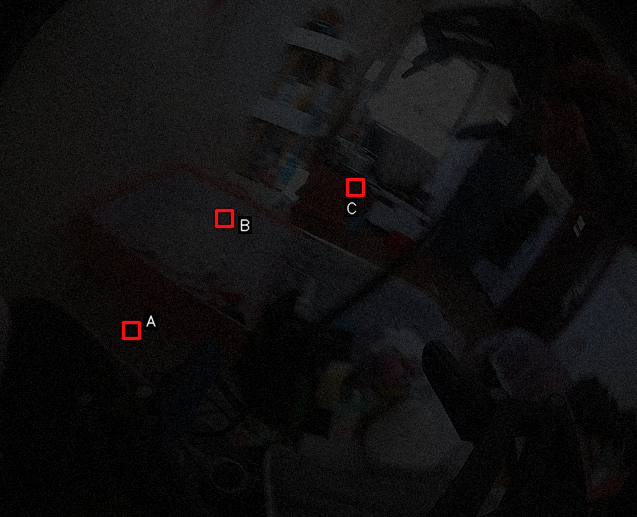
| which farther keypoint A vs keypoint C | keypoint C |
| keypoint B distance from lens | 471 millimeters |
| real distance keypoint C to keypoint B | 1114 millimeters |
